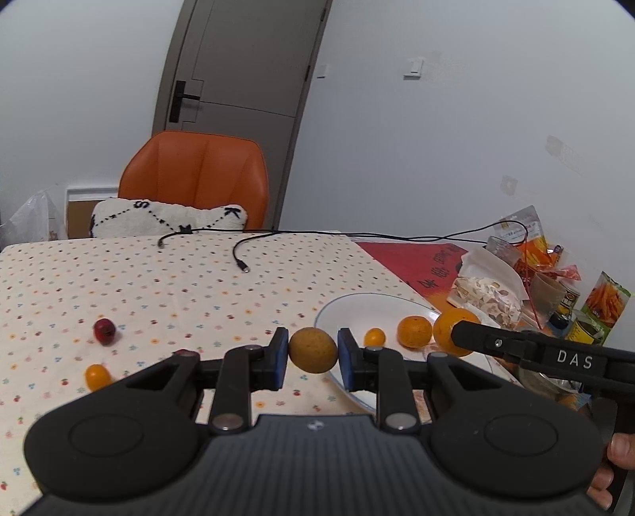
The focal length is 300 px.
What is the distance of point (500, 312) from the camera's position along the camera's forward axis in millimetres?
420

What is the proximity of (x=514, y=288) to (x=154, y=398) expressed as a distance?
519 millimetres

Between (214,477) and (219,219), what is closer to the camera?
(214,477)

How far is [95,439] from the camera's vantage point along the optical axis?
42 mm

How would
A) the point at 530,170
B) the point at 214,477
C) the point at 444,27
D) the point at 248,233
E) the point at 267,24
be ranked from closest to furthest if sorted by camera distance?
the point at 214,477
the point at 248,233
the point at 530,170
the point at 444,27
the point at 267,24

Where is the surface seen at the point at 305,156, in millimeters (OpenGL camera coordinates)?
(-59, 653, -1685)

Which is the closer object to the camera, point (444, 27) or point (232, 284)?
point (232, 284)

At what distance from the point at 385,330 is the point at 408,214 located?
2.778 ft

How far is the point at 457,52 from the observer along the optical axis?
79.8 centimetres

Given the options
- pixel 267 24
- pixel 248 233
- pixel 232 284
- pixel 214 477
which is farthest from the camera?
pixel 267 24

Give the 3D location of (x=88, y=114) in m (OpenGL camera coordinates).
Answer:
(-1.191, 0.792, -1.049)

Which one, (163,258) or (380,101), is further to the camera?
(380,101)

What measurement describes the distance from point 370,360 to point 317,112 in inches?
68.05

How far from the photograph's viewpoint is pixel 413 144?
1.045 meters

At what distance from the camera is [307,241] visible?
0.596 m

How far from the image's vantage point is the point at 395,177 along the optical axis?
44.87 inches

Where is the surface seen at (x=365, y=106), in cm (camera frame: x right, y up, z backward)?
(23.5, 75.2, -124.2)

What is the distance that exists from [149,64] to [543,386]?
186.9 cm

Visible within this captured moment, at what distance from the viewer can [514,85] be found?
2.152ft

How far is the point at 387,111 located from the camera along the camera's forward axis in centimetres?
113.6

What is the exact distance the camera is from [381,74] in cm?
113.2

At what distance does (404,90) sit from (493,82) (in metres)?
0.412

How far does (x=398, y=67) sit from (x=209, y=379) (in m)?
1.372
